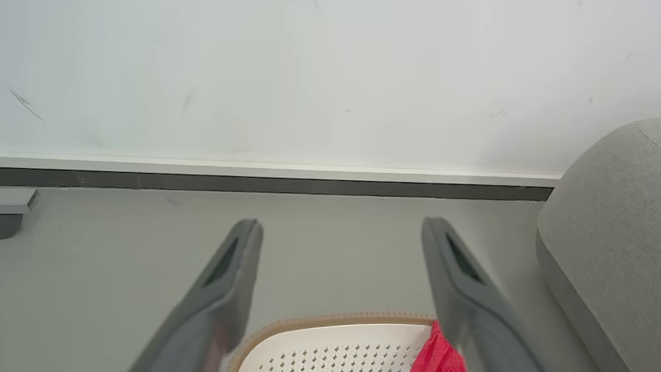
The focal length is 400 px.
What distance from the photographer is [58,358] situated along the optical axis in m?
0.51

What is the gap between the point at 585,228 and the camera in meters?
0.57

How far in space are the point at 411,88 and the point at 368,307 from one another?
394 mm

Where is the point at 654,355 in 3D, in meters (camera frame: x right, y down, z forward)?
(0.387, 0.201, 0.449)

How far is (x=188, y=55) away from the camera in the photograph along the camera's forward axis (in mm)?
647

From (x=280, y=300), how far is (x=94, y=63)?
48.4cm

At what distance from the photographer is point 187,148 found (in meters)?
0.75

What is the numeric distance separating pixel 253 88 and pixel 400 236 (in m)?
0.39

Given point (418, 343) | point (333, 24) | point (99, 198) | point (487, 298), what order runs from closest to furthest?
1. point (487, 298)
2. point (418, 343)
3. point (333, 24)
4. point (99, 198)

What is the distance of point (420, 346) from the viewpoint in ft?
1.56

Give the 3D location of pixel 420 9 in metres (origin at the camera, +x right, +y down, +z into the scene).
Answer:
(0.144, -0.283, 0.641)

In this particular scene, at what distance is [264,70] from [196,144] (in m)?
0.20

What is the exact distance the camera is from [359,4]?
62.7 centimetres

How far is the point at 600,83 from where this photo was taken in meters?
0.76

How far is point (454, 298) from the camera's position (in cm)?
8.5

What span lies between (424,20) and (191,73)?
39.3 cm

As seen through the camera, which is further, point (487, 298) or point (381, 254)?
point (381, 254)

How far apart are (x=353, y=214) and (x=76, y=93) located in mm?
539

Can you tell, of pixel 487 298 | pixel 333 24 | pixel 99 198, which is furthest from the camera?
pixel 99 198

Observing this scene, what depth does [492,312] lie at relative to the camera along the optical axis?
7.7 centimetres

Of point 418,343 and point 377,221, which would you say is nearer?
point 418,343

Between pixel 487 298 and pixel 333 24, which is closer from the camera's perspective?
pixel 487 298

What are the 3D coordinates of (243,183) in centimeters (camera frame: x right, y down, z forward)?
(-17.5, -0.3, 80.6)
